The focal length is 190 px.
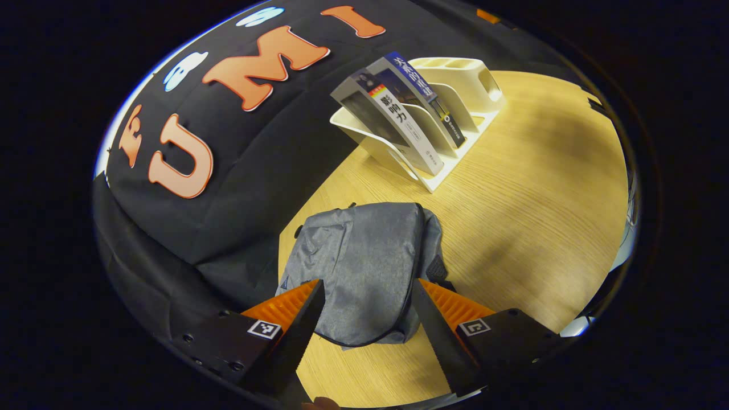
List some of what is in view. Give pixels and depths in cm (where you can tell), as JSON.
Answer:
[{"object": "blue book", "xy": [424, 94], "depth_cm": 24.4}, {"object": "white bookshelf", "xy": [398, 162]}, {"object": "grey schoolbag", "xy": [364, 267]}, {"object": "wooden counter", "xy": [530, 188]}, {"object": "grey book", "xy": [393, 122], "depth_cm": 25.3}]

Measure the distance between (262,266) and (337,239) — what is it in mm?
637

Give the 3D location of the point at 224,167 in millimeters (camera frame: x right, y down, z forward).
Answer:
(-498, -163, 495)

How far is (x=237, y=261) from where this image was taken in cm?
69.7

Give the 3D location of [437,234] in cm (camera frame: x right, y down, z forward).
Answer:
(10.9, 4.5, 24.9)

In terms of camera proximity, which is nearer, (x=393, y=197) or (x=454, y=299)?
(x=454, y=299)

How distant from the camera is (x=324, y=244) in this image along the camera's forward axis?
0.401 metres

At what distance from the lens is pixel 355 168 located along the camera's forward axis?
593 mm

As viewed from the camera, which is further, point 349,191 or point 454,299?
point 349,191

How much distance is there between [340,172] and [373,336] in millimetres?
592

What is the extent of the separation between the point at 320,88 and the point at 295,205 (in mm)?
530

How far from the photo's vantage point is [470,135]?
0.312 metres

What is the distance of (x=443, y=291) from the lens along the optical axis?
0.366 feet

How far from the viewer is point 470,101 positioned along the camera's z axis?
32.8 centimetres

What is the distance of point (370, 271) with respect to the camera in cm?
25.8

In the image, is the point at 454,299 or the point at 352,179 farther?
the point at 352,179

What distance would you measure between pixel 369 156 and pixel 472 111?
1.198 ft

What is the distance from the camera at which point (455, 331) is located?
0.064 m
